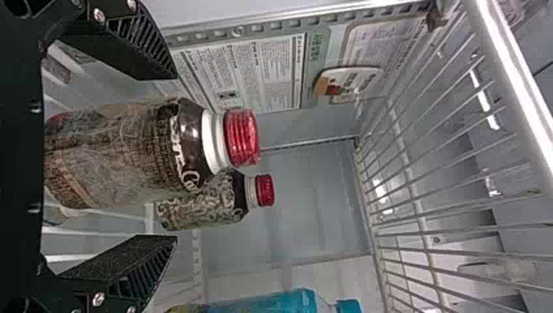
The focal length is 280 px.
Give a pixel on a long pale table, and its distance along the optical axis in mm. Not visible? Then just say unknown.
unknown

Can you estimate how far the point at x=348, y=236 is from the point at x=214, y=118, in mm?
357 millimetres

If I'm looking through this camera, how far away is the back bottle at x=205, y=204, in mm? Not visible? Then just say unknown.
305 millimetres

